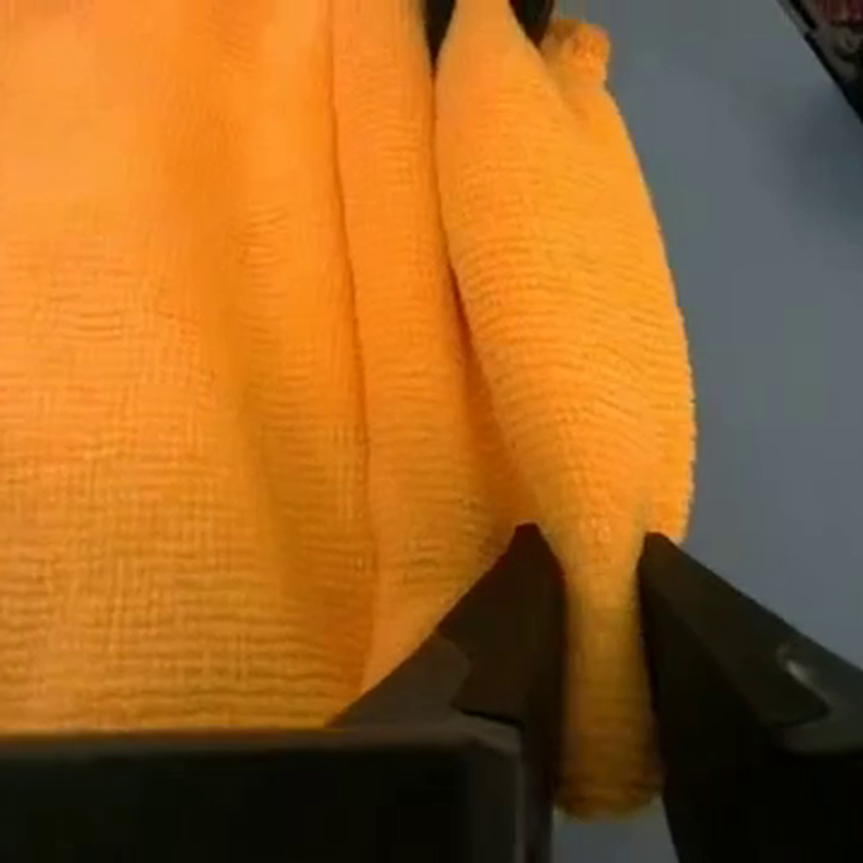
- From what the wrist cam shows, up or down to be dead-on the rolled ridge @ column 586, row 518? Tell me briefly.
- Direction: up.
